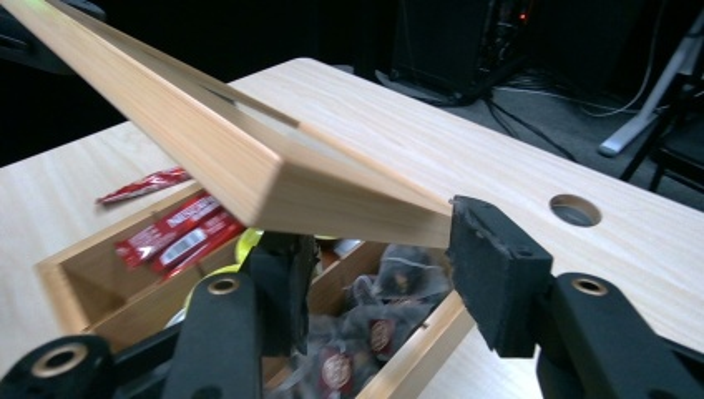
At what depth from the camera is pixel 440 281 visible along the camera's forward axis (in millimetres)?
245

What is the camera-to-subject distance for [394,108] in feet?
1.792

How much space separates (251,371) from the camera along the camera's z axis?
48mm

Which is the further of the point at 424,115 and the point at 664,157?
the point at 664,157

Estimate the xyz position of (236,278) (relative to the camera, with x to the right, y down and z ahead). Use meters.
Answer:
(-0.022, 0.015, 0.069)

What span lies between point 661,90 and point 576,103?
1.122 ft

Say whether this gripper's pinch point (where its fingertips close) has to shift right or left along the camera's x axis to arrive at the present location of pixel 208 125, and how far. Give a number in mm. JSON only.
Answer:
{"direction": "left", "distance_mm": 33}

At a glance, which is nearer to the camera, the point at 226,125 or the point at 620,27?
the point at 226,125

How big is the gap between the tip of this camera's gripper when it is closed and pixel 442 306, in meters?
0.113

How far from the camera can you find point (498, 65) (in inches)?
74.50

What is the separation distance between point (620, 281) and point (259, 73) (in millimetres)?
604

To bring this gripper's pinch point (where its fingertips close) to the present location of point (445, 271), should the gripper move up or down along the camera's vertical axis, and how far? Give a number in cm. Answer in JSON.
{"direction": "down", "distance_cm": 4.2}

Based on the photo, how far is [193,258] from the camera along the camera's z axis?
25.7cm

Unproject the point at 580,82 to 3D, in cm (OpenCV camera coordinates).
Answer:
(106.3, -54.7, 165.4)

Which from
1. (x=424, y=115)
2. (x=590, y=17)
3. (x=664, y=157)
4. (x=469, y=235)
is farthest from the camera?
(x=590, y=17)

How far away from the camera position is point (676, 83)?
1.539 m

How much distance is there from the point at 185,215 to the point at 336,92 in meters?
0.378

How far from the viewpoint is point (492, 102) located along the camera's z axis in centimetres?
185.4

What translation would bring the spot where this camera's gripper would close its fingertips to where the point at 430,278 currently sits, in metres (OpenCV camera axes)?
(0.046, 0.045, 0.132)

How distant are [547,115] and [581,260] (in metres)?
1.679

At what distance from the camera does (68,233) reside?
0.367 metres

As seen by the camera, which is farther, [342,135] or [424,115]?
[424,115]

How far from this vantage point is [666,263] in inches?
12.80

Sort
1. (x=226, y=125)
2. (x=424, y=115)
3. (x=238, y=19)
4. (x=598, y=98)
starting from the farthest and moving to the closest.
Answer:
(x=598, y=98), (x=238, y=19), (x=424, y=115), (x=226, y=125)

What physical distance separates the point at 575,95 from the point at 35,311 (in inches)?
88.61

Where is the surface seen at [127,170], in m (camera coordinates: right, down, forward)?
(-0.277, -0.037, 0.443)

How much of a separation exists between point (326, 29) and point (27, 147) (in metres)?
1.235
